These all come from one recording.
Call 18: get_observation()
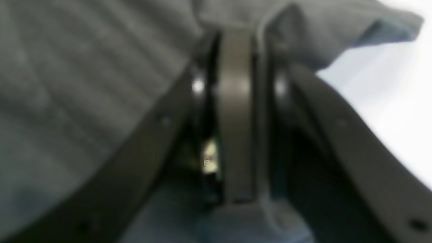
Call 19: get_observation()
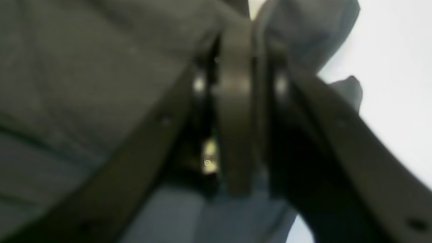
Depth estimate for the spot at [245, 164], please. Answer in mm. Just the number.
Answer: 95
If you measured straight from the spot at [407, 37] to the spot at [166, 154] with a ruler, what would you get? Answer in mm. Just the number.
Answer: 193
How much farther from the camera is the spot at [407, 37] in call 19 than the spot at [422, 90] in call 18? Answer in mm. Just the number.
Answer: 36
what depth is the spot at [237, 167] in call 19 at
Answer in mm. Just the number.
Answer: 96
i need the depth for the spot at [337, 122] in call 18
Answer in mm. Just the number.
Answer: 80
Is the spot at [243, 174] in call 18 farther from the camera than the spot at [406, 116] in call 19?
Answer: No
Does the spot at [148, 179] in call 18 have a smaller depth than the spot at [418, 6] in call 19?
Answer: Yes
